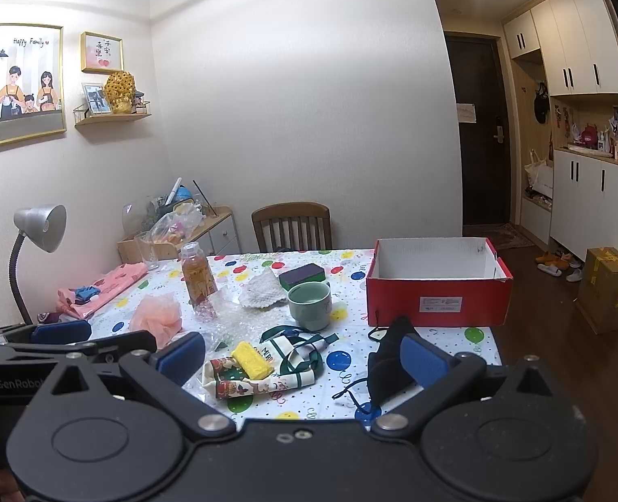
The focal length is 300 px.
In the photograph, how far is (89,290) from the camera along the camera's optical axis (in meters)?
0.890

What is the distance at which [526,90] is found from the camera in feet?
7.053

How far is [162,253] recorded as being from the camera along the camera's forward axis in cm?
113.9

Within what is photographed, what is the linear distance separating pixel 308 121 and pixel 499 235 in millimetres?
2353

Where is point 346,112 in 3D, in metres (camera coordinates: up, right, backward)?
(0.692, 0.189, -1.397)

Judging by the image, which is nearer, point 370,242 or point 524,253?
point 370,242

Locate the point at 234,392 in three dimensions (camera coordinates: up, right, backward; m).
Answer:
(-0.215, -0.113, -0.415)

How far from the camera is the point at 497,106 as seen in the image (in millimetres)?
2456

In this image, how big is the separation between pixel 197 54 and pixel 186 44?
0.357ft

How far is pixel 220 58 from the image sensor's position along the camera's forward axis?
4.470 feet

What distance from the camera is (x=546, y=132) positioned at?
86.39 inches

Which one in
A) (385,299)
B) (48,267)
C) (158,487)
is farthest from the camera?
(48,267)

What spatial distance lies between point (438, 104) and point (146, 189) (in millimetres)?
1568

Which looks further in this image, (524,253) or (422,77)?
(524,253)

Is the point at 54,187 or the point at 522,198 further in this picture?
the point at 522,198

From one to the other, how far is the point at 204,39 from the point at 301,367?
68.18 inches

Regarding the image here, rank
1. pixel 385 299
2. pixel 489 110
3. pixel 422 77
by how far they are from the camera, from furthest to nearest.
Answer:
pixel 489 110 > pixel 422 77 > pixel 385 299

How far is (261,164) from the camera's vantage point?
1566mm

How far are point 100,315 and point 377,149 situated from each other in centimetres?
139.8

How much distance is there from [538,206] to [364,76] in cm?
218.2

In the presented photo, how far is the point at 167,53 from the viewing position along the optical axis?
137.1 centimetres

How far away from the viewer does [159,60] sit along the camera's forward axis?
4.564ft

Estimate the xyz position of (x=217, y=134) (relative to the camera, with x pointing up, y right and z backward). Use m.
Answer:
(0.647, -0.502, -1.534)
